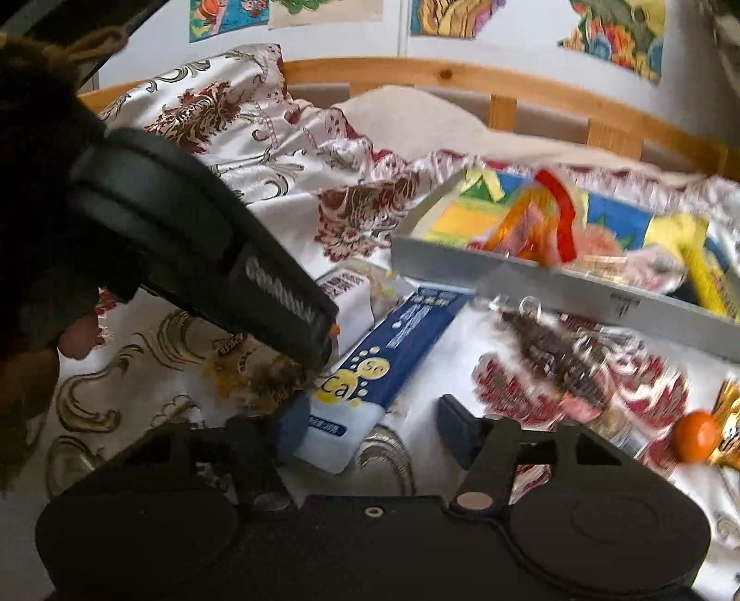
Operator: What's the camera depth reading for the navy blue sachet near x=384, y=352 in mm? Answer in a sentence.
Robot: From the lens, the navy blue sachet near x=384, y=352 is about 179mm away.
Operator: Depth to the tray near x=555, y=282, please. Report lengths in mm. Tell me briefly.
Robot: The tray near x=555, y=282 appears at a camera distance of 208mm.
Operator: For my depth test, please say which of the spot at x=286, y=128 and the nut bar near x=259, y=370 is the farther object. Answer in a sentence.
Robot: Of the spot at x=286, y=128 and the nut bar near x=259, y=370, the more remote from the camera is the spot at x=286, y=128.
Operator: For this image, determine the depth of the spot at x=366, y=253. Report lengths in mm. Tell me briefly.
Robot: The spot at x=366, y=253 appears at a camera distance of 285mm.
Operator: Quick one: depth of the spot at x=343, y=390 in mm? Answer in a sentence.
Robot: In this image, the depth of the spot at x=343, y=390 is roughly 160mm.
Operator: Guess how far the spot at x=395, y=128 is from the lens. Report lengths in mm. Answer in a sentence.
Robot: Seen from the camera, the spot at x=395, y=128 lies at a depth of 469mm.
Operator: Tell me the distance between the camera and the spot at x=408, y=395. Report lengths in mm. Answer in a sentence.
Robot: In camera coordinates, the spot at x=408, y=395 has a depth of 164mm.
